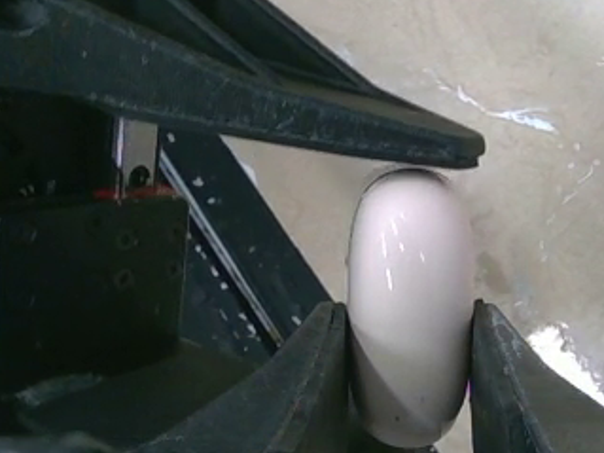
Point 55,366 lies at roughly 0.175 metres from the camera.
Comparing point 110,338 and point 440,36, the smaller distance from the camera belongs to point 110,338.
In camera coordinates, point 409,186 has a depth of 0.131 metres.
A straight line from point 372,446 to point 55,366 would be 0.075 metres long.
Relative to the camera, point 286,228 is deeper than point 372,446 by 0.211 metres.
Point 377,112 lies at roughly 0.128 metres from the camera.
A straight line from point 440,36 to point 409,186 would be 0.207 metres long.
